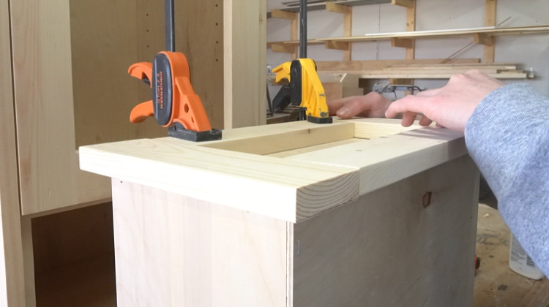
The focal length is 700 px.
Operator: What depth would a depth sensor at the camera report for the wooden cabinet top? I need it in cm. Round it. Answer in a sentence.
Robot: Measured from the camera, the wooden cabinet top is 93cm away.
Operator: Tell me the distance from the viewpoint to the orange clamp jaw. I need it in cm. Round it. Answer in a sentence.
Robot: The orange clamp jaw appears at a camera distance of 112cm.
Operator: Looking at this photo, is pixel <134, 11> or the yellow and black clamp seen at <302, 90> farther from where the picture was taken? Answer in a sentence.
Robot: Of pixel <134, 11> and the yellow and black clamp seen at <302, 90>, the more remote from the camera is pixel <134, 11>.
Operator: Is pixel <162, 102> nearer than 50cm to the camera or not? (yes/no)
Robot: no
